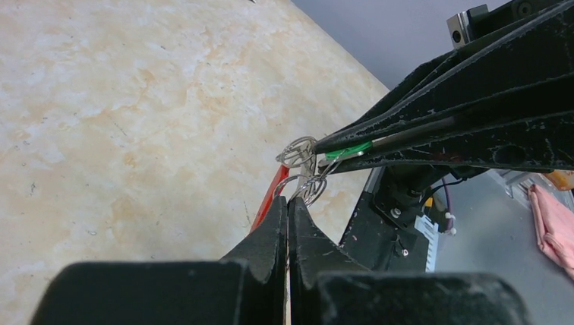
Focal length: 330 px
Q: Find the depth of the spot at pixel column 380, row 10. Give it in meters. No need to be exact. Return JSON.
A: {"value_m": 0.65}
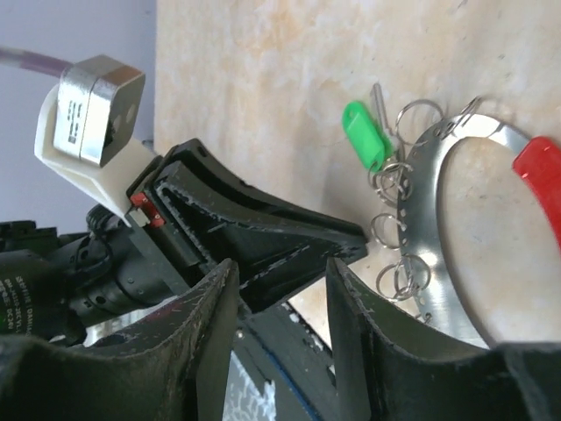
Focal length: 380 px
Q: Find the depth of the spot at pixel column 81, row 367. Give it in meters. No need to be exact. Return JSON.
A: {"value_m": 0.04}
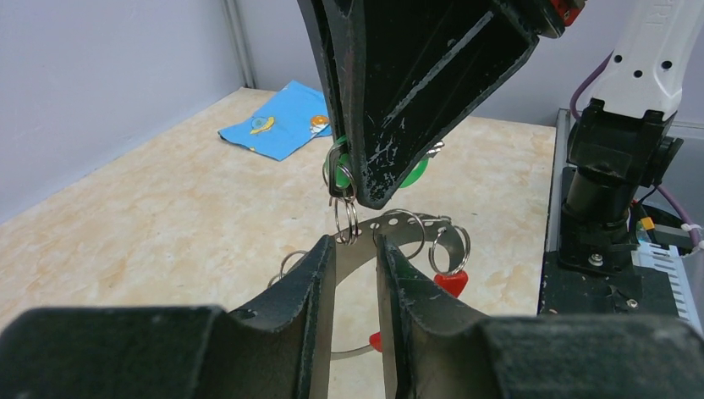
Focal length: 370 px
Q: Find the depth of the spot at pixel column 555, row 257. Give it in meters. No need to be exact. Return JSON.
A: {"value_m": 0.40}
